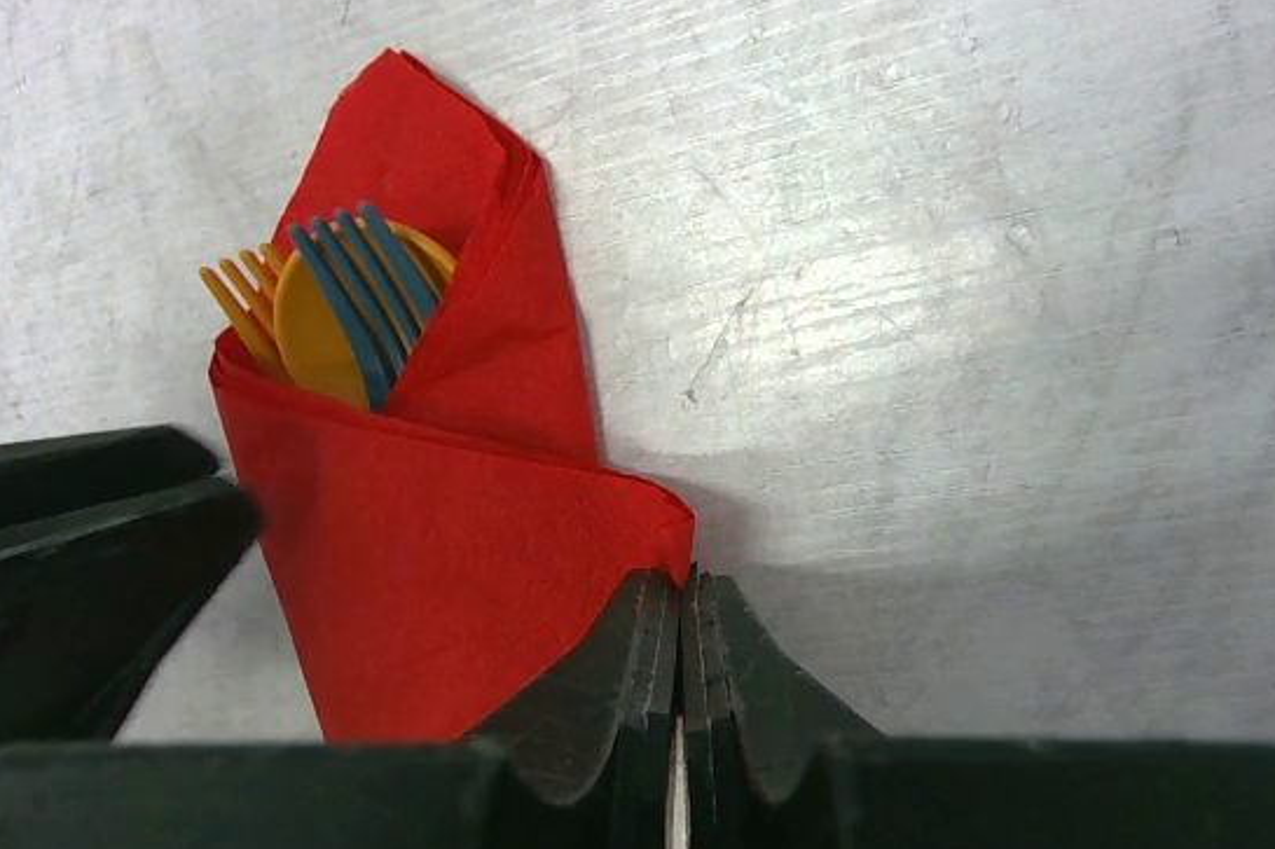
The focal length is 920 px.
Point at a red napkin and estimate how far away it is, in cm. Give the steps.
Position in the image: (450, 536)
Edges: (239, 472), (577, 328)
Span in the image = sqrt((577 - 239)**2 + (472 - 328)**2) = 367 px
Real span ~ 6.9 cm
Depth = focal length * real span / span in the image = 920 * 6.9 / 367 = 17.3 cm
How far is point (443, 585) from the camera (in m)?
0.162
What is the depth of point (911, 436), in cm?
14.4
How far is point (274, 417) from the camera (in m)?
0.164
